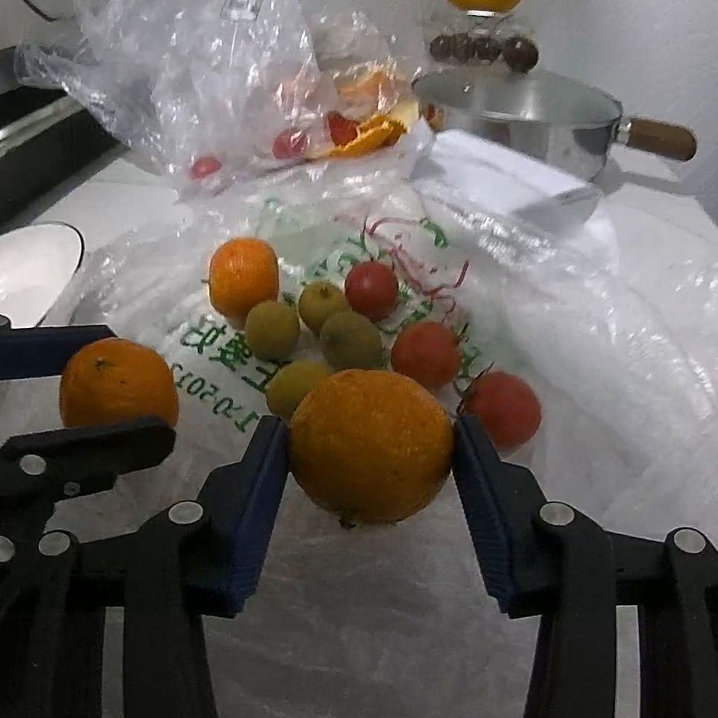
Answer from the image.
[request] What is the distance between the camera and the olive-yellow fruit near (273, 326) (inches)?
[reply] That's 7.7 inches.
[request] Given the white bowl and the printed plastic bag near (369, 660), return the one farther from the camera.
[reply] Probably the white bowl.
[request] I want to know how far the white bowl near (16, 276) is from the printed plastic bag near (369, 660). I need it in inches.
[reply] Approximately 12.5 inches.
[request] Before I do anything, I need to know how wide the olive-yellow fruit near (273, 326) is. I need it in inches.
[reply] About 1.0 inches.
